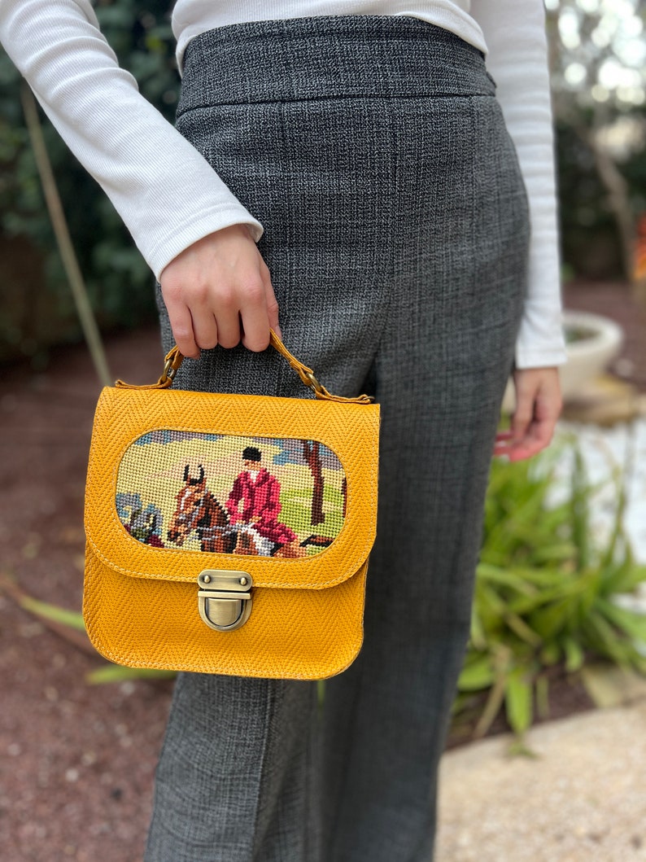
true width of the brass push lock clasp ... 4 cm
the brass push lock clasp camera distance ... 75 cm
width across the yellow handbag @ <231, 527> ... 20 cm
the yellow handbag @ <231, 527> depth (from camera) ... 75 cm
